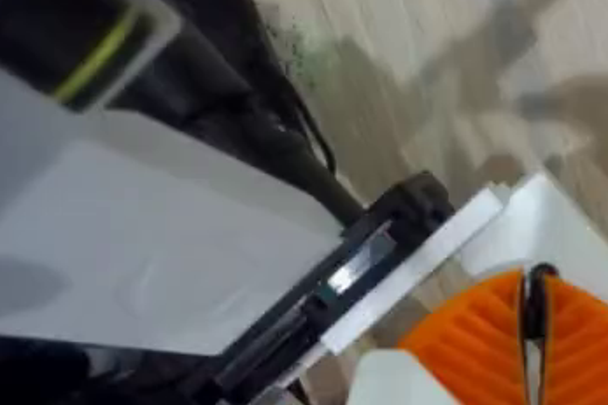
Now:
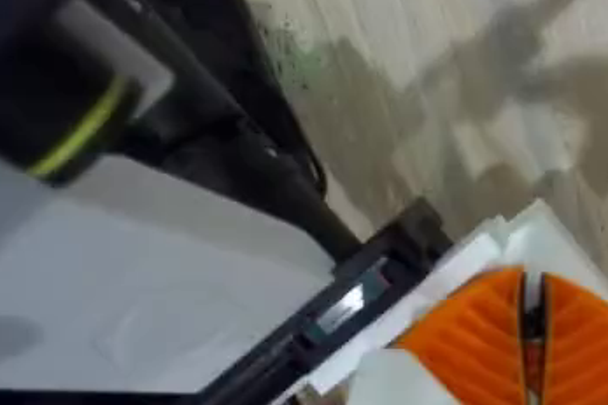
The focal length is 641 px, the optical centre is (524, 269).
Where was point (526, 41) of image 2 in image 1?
[524, 37]
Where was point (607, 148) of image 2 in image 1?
[604, 141]
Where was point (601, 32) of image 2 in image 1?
[598, 28]
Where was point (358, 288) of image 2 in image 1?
[366, 250]
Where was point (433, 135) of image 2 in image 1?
[436, 131]
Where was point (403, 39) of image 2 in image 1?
[406, 38]
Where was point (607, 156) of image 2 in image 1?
[604, 149]
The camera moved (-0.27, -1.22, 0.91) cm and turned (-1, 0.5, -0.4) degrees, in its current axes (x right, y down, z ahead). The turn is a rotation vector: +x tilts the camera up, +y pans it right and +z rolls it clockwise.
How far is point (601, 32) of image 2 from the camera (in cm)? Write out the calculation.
In image 1: (598, 28)
Lens distortion: small
Without the rotation = (598, 28) rotated by (1, -0.5, 0.4) degrees = (595, 16)
Shift in y = 16 - 32 = -16 px
Pixels from centre = 16 - 269 = -253 px
Depth = (focal length * move down - pixels from centre * move ahead) / shift = (641 * (-1.22) - (-253) * 0.91) / (-16) = (-782.02 - (-230.23)) / (-16) = -551.79 / (-16) = 34.5 cm
